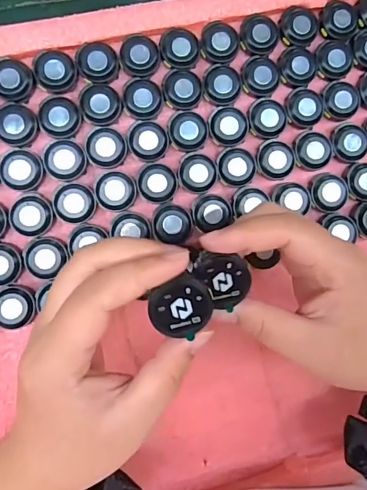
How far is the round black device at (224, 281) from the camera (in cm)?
20.4
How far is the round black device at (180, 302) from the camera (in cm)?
18.7
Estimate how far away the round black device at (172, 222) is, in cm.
30.1
